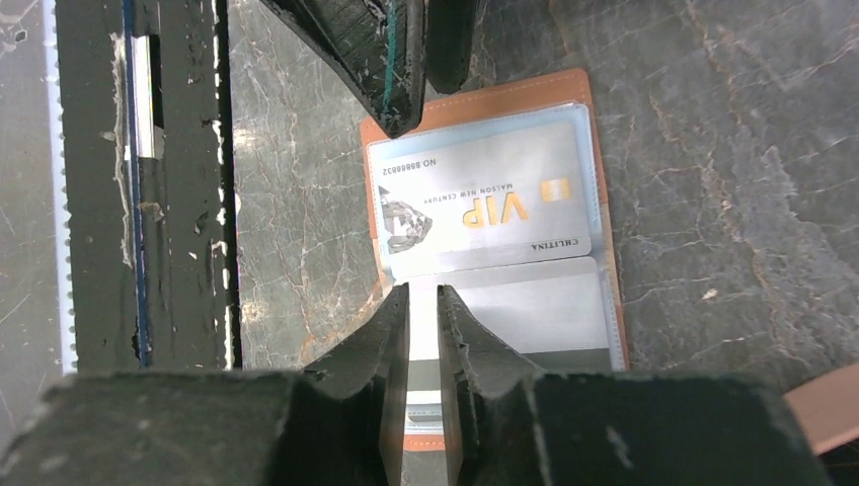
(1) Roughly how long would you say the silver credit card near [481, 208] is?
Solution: 8.8 centimetres.
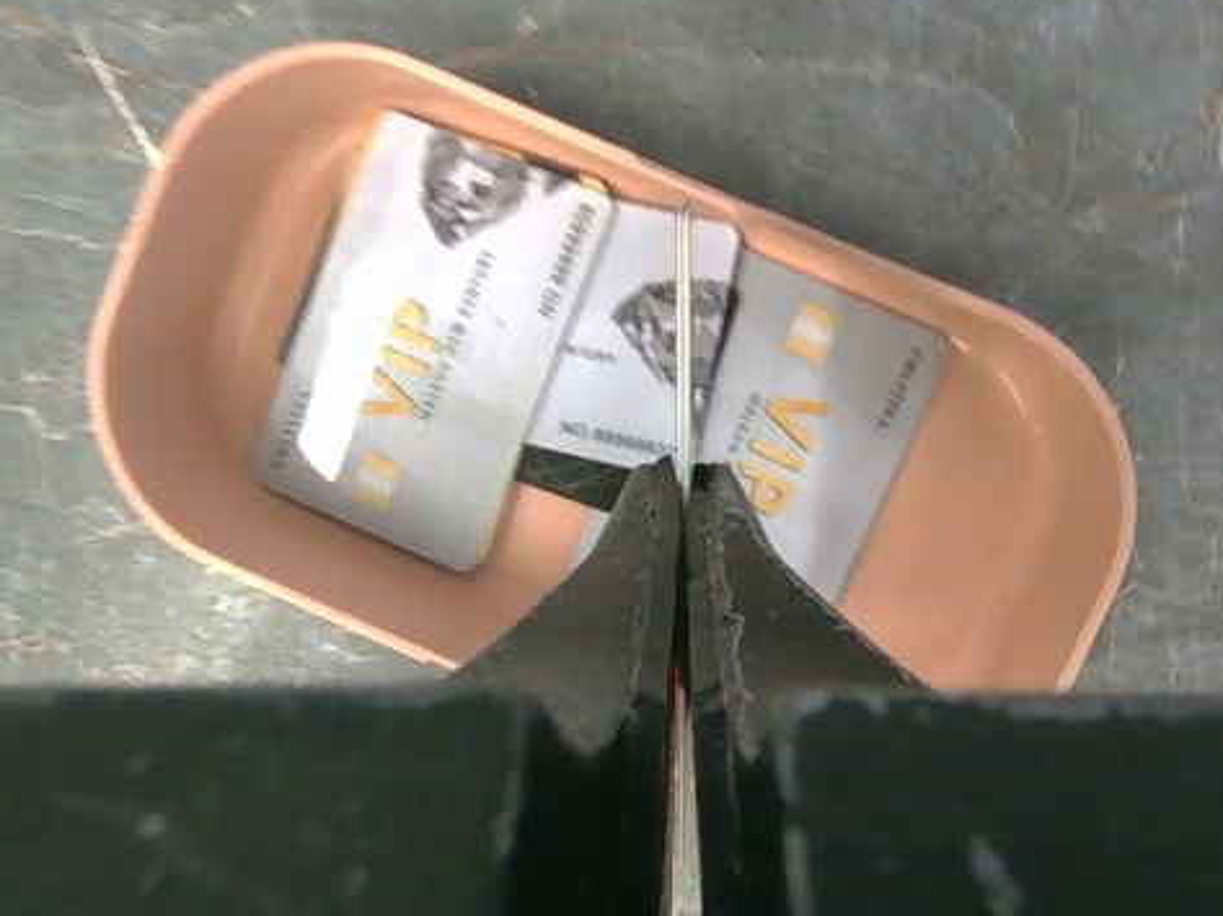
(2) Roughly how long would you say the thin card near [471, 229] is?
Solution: 8.5 centimetres.
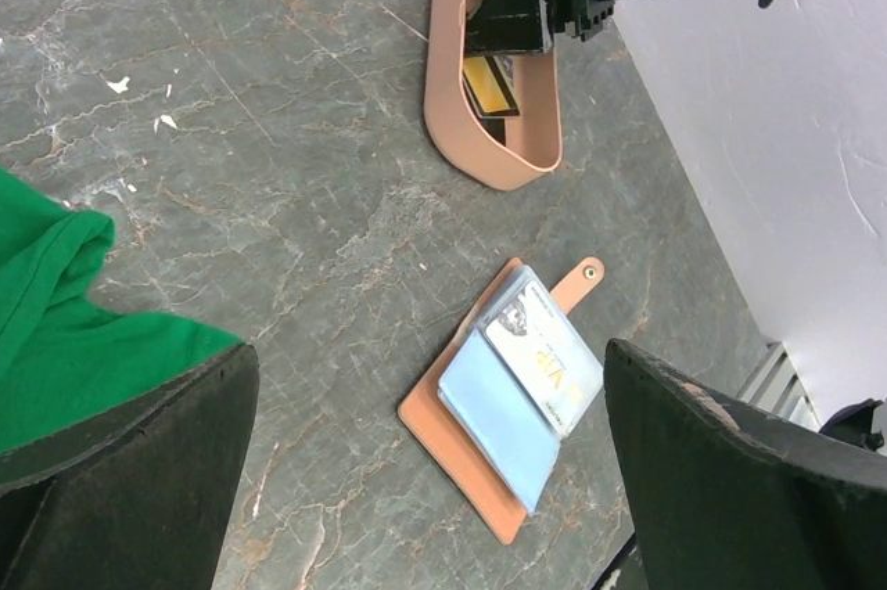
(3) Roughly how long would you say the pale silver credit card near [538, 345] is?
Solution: 9.5 centimetres.
